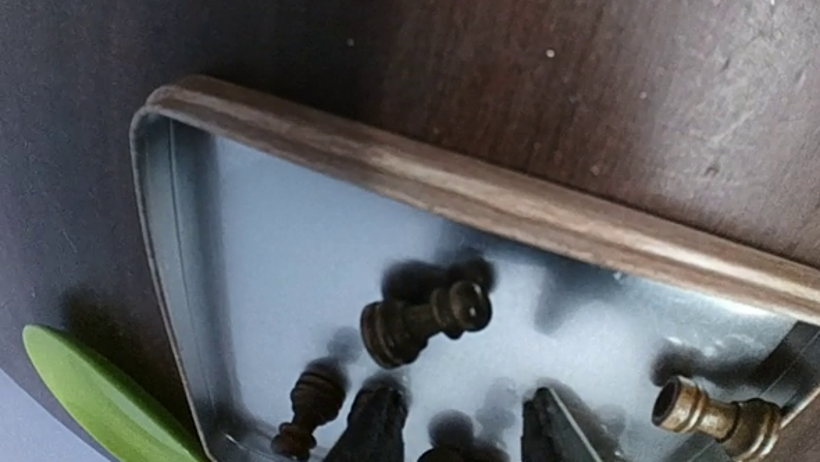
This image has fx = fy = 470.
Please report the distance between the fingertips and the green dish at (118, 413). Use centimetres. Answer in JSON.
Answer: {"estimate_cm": 25.8}
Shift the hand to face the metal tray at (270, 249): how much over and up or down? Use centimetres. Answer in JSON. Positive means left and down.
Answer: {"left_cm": 4.9, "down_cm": -2.2}
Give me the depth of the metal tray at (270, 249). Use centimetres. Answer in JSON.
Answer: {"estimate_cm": 11.0}
